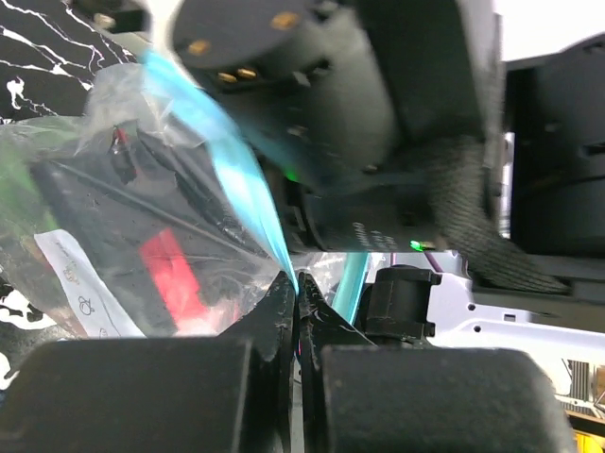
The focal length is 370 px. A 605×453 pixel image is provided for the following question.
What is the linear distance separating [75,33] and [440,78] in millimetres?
331

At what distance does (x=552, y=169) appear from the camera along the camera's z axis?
0.337ft

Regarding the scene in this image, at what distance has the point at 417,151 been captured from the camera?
96 millimetres

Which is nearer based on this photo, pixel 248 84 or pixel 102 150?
pixel 248 84

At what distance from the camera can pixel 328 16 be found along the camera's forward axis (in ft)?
0.213

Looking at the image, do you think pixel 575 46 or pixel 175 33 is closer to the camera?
pixel 175 33

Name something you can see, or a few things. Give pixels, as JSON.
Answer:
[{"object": "teal zip strip", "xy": [236, 179]}]

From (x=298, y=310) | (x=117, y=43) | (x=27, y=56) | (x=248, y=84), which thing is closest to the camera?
(x=248, y=84)

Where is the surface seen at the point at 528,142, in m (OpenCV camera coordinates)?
(0.069, -0.027, 0.111)

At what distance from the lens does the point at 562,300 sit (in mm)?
94

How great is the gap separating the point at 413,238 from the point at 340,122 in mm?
60

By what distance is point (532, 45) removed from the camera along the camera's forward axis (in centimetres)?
42.2

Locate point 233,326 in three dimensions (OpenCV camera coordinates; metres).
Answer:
(-0.016, 0.022, 0.086)

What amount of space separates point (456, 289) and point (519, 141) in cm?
23.9

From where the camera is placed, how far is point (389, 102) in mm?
83

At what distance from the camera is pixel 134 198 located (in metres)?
0.151

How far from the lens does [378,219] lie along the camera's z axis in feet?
0.421

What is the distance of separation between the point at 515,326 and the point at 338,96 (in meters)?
0.291
